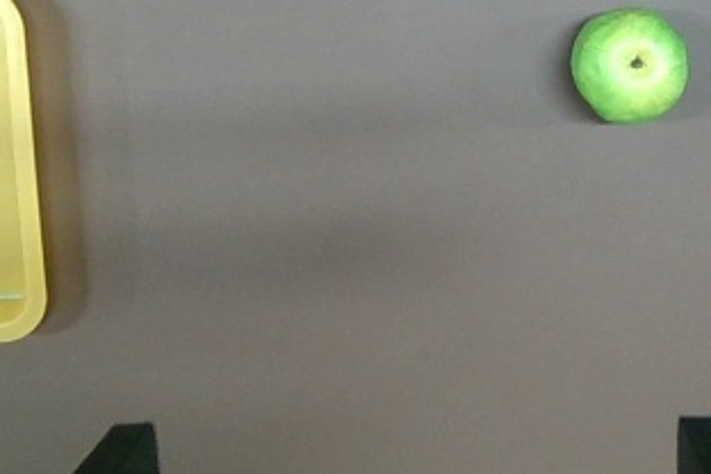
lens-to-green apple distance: 57 cm
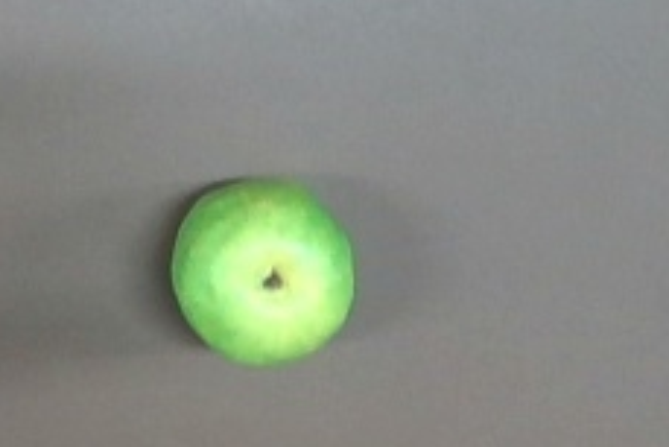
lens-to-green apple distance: 46 cm
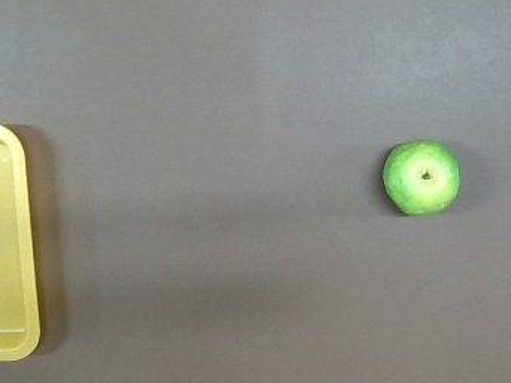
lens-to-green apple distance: 57 cm
